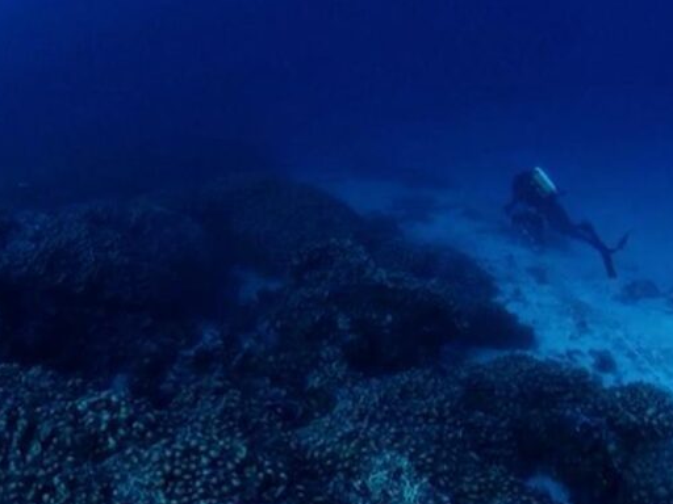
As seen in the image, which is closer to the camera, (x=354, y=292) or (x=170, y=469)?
(x=170, y=469)

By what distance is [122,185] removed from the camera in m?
30.3

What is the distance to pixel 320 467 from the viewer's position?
317 inches

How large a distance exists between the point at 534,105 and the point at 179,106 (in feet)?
104

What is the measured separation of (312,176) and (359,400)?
26.8m

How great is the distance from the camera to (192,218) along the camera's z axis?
19179 mm

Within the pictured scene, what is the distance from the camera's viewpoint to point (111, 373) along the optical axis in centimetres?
1220

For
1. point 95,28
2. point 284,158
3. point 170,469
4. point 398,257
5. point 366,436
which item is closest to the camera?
point 170,469

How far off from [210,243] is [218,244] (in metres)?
0.71

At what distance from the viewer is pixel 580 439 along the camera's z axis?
9.67 metres

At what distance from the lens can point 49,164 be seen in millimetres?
35749

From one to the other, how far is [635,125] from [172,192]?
4761 cm

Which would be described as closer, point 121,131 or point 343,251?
point 343,251

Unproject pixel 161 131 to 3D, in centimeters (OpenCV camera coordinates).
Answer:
(-1179, -808, 4550)

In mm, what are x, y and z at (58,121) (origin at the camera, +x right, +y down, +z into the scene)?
(-19743, -9284, 48229)

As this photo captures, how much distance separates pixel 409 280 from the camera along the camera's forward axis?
499 inches

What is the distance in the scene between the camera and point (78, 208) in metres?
18.4

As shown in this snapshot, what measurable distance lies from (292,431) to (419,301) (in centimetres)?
412

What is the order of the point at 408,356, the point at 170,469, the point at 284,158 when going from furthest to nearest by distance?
the point at 284,158 > the point at 408,356 > the point at 170,469

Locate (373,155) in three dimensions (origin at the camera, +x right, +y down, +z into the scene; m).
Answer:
(2.32, -5.96, 41.43)

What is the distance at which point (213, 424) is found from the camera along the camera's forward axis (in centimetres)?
823

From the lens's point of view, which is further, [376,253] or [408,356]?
[376,253]

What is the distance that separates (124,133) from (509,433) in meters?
41.1
